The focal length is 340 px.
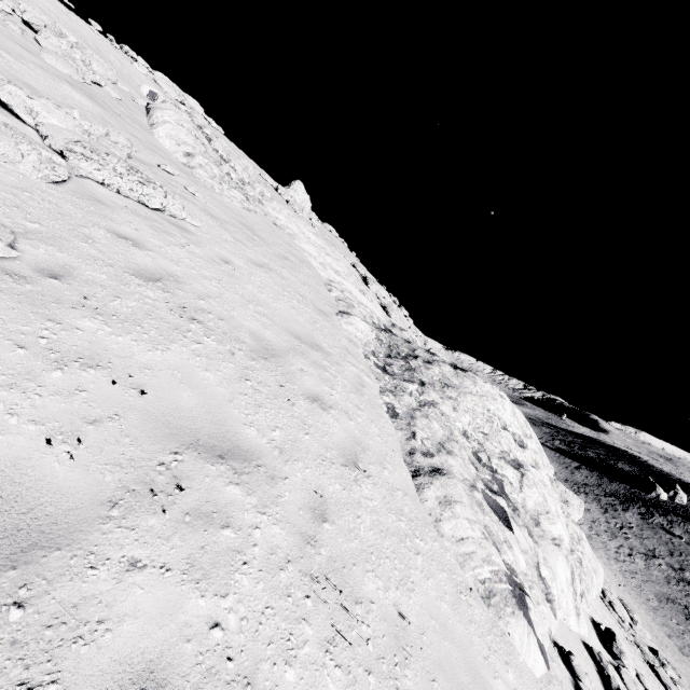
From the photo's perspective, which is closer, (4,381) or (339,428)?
(4,381)

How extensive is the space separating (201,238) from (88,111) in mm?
5949

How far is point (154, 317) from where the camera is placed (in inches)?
187

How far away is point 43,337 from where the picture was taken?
3381 millimetres

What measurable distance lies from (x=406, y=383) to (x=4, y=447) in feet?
26.7

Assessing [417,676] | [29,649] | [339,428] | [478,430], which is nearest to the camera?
[29,649]

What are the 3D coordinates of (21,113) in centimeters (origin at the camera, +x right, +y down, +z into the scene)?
(-612, -437, 652)

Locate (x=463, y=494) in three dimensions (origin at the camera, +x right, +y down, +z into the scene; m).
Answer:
(2.28, 2.88, 6.65)

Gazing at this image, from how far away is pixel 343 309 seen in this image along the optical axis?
11969 millimetres

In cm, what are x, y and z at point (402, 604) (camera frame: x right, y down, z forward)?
(67, 301, 400)

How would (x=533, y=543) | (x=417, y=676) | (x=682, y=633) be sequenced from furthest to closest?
(x=682, y=633) → (x=533, y=543) → (x=417, y=676)

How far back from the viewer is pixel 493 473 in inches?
343

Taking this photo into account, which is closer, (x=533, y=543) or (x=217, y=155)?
(x=533, y=543)

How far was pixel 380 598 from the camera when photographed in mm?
3814

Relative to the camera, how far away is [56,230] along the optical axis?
484 cm

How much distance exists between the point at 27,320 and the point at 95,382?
93cm

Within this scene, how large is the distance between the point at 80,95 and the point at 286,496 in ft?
44.6

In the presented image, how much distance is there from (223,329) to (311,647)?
14.2 feet

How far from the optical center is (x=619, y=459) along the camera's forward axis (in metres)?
70.1

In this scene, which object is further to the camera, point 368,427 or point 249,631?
point 368,427

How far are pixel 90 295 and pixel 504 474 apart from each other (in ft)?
30.9

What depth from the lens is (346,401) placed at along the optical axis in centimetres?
678

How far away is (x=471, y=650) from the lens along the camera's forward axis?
4.30 meters
